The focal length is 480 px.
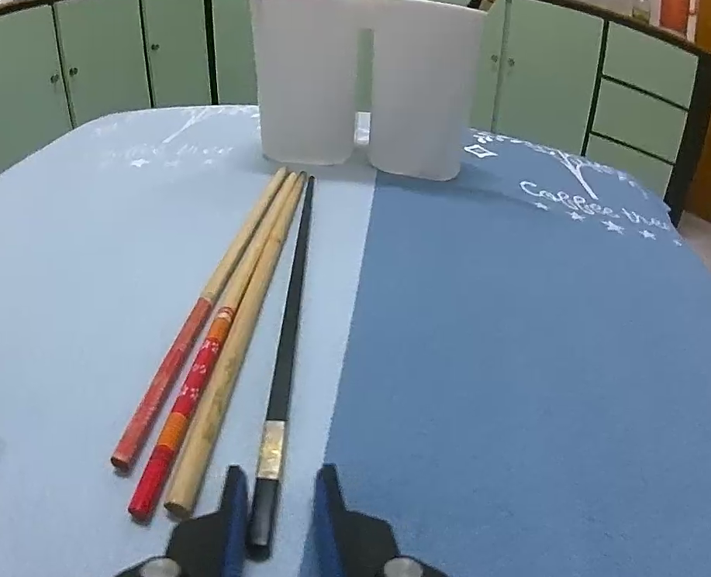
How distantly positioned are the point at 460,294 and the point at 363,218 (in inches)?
3.09

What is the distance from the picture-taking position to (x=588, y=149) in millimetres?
1646

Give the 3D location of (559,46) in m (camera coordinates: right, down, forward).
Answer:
(0.777, -0.917, 1.485)

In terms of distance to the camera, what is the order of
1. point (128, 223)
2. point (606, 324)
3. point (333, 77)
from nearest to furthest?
point (606, 324), point (128, 223), point (333, 77)

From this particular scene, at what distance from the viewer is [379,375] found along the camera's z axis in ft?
0.53

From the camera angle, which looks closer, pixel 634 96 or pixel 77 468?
pixel 77 468

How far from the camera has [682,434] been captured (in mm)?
150

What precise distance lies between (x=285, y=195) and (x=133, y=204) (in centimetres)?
9.3

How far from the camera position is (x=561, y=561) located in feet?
0.35

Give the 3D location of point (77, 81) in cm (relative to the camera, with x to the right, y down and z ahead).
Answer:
(-91.5, -77.1, 134.4)

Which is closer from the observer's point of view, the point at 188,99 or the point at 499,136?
the point at 499,136

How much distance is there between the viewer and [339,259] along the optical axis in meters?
0.22

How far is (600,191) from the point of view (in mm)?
354

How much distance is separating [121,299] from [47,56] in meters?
1.55

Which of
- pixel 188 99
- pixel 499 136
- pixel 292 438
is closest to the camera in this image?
pixel 292 438

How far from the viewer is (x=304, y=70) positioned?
0.941 feet

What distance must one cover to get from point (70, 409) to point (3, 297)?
0.311ft

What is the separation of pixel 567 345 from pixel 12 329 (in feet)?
0.78

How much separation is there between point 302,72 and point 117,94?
163.6cm

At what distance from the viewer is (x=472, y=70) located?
0.28 m

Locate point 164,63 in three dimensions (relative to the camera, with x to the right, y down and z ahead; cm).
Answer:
(-75.9, -99.5, 175.8)

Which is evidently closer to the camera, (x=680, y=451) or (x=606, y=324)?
(x=680, y=451)

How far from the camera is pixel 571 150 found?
1.68 meters
